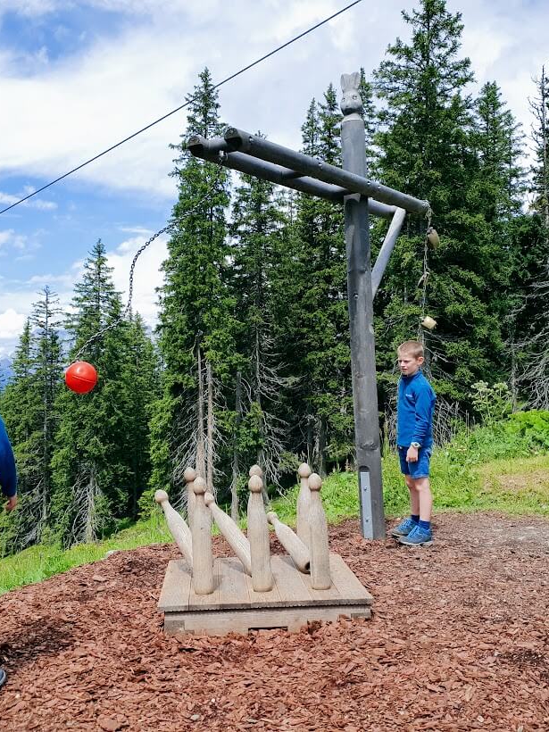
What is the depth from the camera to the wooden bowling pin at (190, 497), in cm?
413.3
